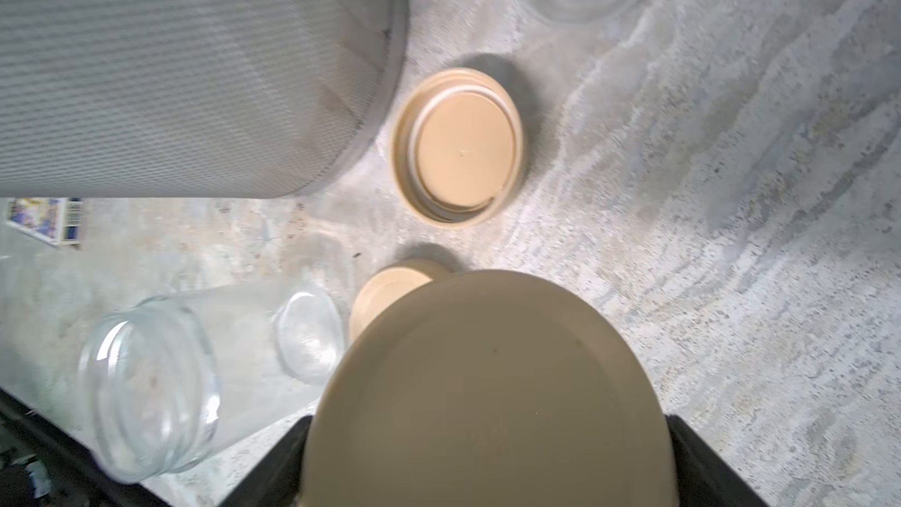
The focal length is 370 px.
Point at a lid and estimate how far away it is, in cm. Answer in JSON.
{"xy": [487, 444], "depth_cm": 7.6}
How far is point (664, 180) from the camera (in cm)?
18.7
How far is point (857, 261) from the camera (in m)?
0.16
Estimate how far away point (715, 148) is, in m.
0.18
